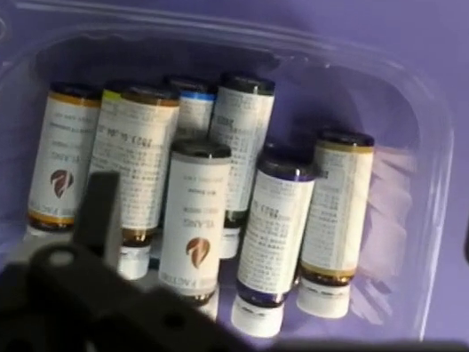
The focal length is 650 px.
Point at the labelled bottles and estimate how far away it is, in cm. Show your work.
Location: (194, 220)
Edges: (164, 220), (223, 225)
Apparent size = sqrt((223 - 164)^2 + (225 - 220)^2) = 59 px
Physical size: about 2.4 cm
Depth = focal length * physical size / apparent size = 650 * 2.4 / 59 = 26.4 cm
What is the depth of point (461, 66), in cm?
28.0
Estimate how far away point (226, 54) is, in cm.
29.1
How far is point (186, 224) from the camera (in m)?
0.255
